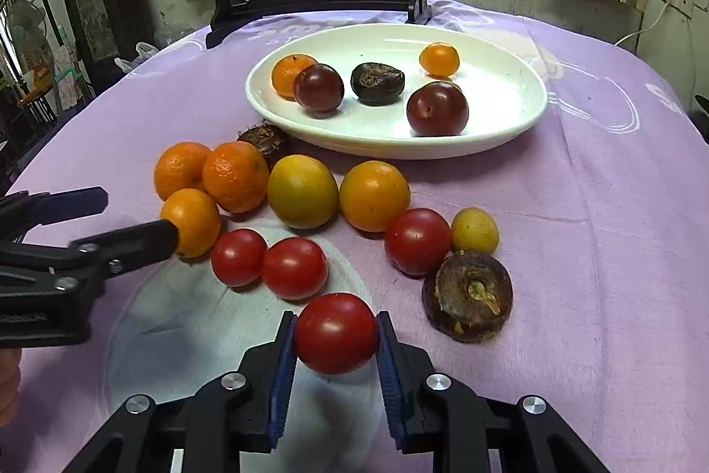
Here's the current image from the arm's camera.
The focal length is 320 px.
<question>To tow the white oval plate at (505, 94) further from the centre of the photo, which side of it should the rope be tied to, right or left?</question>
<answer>Right</answer>
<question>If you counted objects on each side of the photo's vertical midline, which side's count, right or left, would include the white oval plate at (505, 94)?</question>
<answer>Right</answer>
